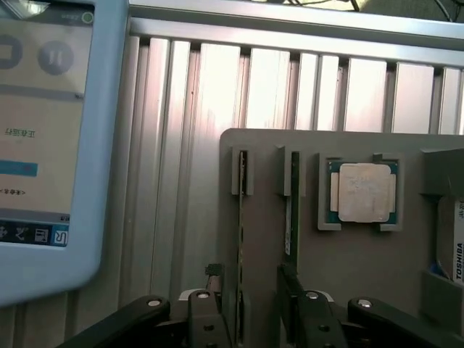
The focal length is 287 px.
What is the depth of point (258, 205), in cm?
21.8
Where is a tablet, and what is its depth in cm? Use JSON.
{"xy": [43, 130], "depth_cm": 18.6}
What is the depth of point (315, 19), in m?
0.226
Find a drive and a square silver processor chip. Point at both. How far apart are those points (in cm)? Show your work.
Drive: at (456, 247), depth: about 19.7 cm
Square silver processor chip: at (362, 191), depth: about 20.7 cm
Difference across the image: about 7.2 cm
Depth difference = 20.7 - 19.7 = 1.0 cm
Total distance = sqrt(difference across the image^2 + depth difference^2) = sqrt(7.2^2 + 1.0^2) = 7.3 cm
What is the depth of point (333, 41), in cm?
22.8
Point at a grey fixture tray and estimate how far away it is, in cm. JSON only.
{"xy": [348, 253], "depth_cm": 22.0}
